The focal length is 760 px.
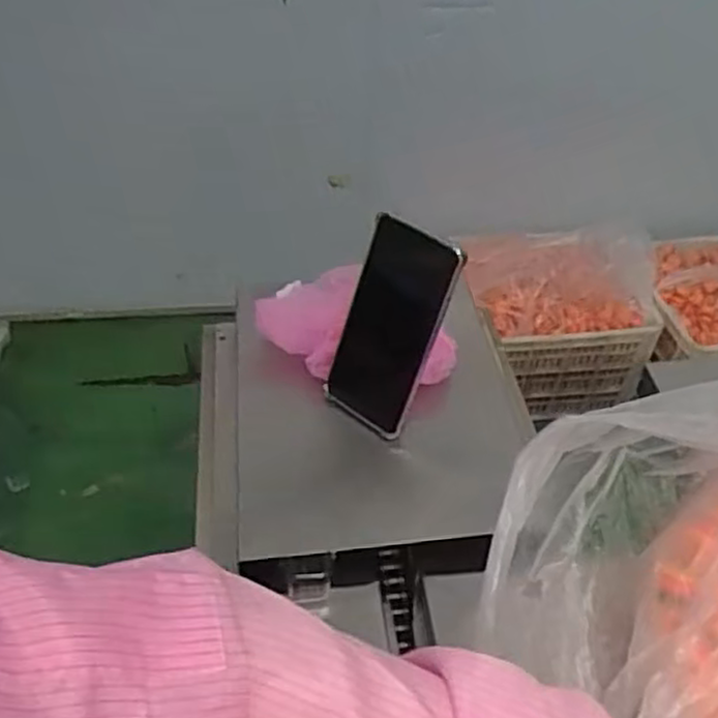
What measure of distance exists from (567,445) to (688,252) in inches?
52.13

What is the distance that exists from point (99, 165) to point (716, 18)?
116.5 centimetres

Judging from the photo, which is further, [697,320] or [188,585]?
[697,320]

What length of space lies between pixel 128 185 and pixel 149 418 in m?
0.49

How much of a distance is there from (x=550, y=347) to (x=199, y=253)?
80.0 cm

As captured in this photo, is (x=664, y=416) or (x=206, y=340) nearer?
(x=664, y=416)

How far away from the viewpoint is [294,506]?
72.5cm

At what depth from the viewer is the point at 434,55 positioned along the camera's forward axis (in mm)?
1203

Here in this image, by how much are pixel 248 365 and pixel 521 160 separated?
3.192ft

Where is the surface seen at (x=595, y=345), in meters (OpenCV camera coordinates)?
(0.481, -0.029, 1.531)

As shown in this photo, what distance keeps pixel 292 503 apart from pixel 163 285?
3.878 ft

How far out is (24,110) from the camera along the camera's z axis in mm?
1460

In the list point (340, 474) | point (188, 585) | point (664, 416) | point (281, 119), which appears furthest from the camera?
point (281, 119)

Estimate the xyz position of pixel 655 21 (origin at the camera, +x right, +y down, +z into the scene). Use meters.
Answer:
(0.446, -0.508, 1.106)

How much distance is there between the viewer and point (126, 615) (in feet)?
1.08

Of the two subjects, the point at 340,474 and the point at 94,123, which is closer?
the point at 340,474

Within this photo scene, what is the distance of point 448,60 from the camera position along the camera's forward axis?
1207 mm

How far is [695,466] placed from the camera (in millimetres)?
516

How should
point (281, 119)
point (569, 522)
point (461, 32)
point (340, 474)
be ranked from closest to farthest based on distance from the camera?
1. point (569, 522)
2. point (340, 474)
3. point (461, 32)
4. point (281, 119)

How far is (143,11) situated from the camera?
1247mm

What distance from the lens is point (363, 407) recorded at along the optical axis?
617mm

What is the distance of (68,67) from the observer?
1360mm

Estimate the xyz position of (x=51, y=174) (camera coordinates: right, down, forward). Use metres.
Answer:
(-0.635, -0.383, 1.585)
